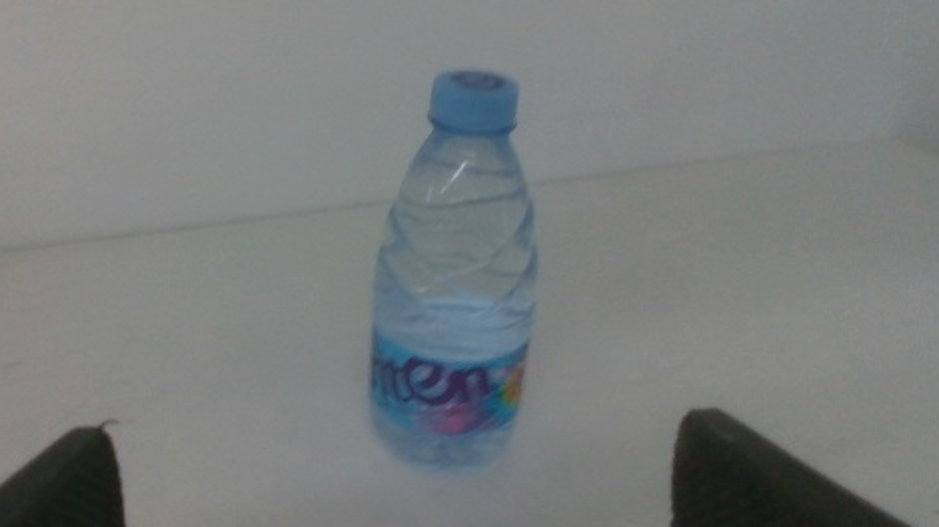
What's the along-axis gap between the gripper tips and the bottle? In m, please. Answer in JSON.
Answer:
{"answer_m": 0.204}
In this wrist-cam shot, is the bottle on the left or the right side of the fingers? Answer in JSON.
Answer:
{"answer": "right"}
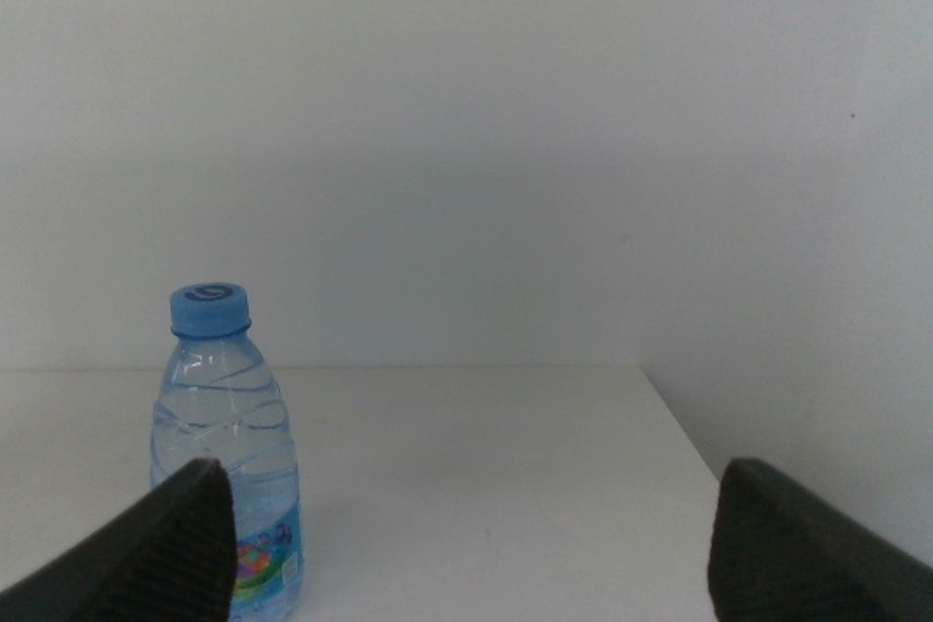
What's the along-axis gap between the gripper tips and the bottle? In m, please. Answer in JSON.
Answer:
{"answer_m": 0.187}
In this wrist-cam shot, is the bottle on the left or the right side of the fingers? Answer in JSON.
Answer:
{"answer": "left"}
